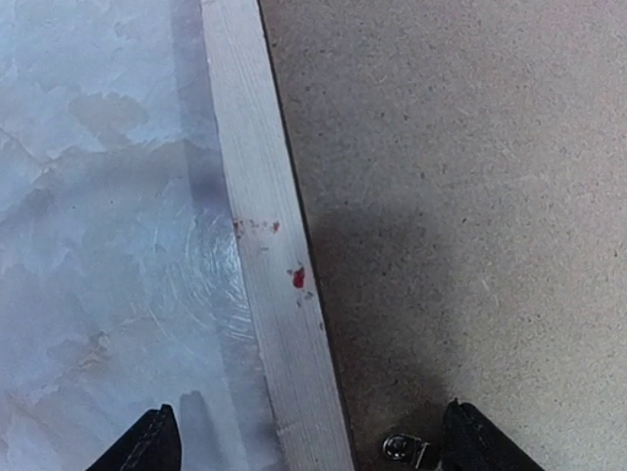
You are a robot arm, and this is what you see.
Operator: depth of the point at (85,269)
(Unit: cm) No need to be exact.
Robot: 11 centimetres
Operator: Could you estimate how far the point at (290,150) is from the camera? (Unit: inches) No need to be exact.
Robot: 4 inches
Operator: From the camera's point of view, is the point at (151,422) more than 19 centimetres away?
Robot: no
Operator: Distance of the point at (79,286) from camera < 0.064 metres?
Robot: no
